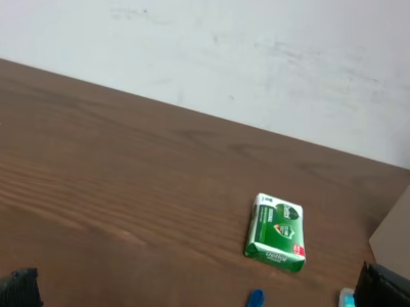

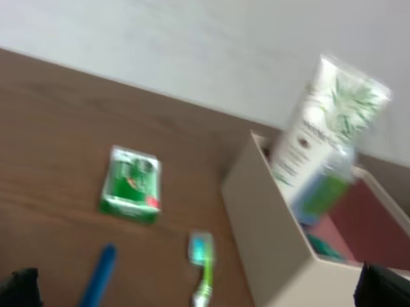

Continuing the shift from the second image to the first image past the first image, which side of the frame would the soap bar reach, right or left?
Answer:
Right.
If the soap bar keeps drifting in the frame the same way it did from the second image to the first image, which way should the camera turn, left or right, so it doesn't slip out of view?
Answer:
Right.
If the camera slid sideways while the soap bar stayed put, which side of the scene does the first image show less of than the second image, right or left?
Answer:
Right.
